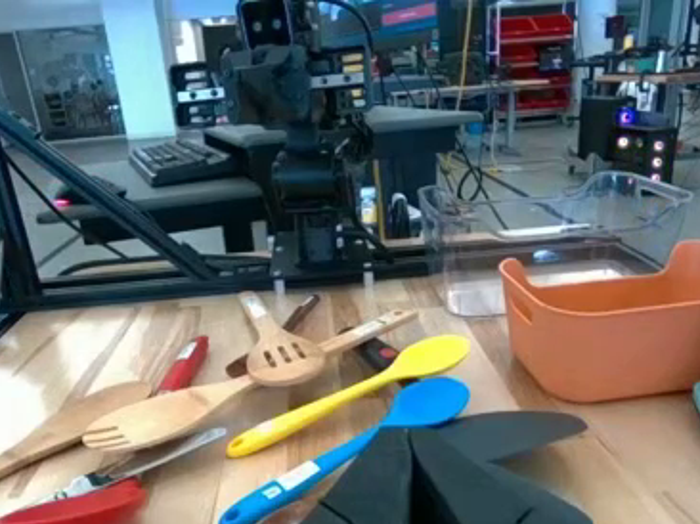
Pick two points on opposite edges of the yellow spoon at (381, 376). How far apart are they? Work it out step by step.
Real span ≈ 19.6 cm
Endpoints: (231, 442), (466, 340)
Span in the image = √((466 - 231)² + (442 - 340)²) = 256 px
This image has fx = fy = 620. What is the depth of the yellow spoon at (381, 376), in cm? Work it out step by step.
Depth = focal length × real span / span in the image = 620 × 19.6 / 256 = 47.5 cm
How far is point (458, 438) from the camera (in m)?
0.396
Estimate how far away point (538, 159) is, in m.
5.269
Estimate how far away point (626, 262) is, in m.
0.600
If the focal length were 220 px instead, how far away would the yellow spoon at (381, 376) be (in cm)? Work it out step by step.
Depth = focal length × real span / span in the image = 220 × 19.6 / 256 = 16.8 cm
